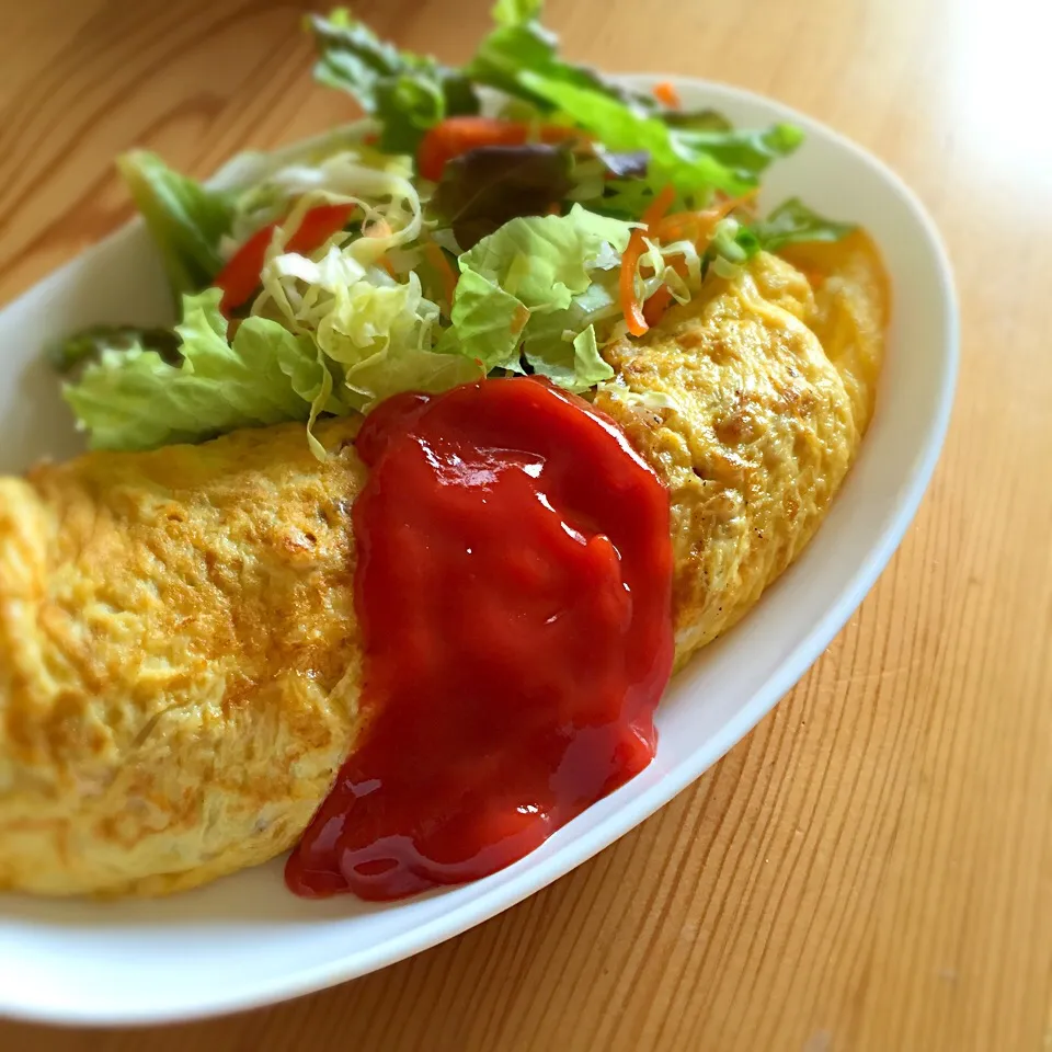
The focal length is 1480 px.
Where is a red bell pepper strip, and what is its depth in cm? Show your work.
Pixel: (259, 244)
Edge pixels: (216, 287), (353, 205)
Apparent span = √((353 − 216)² + (287 − 205)²) = 160 px
True span ≈ 3.6 cm
Distance = focal length × true span / apparent span = 1480 × 3.6 / 160 = 33.3 cm
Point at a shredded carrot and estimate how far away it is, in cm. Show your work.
Pixel: (633, 261)
Edge pixels: (628, 330), (666, 186)
Apparent span = √((666 − 628)² + (330 − 186)²) = 149 px
True span ≈ 3.1 cm
Distance = focal length × true span / apparent span = 1480 × 3.1 / 149 = 30.8 cm
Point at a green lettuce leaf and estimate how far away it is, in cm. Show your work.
Pixel: (202, 382)
Edge pixels: (70, 404), (322, 363)
Apparent span = √((322 − 70)² + (404 − 363)²) = 255 px
True span ≈ 5.0 cm
Distance = focal length × true span / apparent span = 1480 × 5.0 / 255 = 29.0 cm
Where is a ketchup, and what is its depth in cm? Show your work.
Pixel: (491, 636)
Edge pixels: (421, 890), (557, 390)
Apparent span = √((557 − 421)² + (890 − 390)²) = 518 px
True span ≈ 9.4 cm
Distance = focal length × true span / apparent span = 1480 × 9.4 / 518 = 26.9 cm
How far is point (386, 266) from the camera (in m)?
0.316
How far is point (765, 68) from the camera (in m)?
0.425
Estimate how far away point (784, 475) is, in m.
0.297
